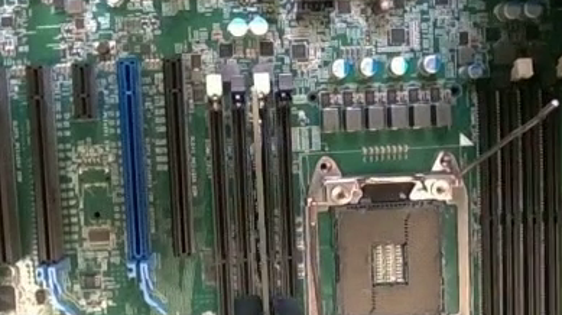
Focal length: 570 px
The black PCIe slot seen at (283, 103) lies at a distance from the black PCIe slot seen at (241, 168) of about 3.6 centimeters.
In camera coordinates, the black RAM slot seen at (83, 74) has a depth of 25.6 centimeters.
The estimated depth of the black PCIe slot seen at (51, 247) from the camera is 25.9 centimeters.
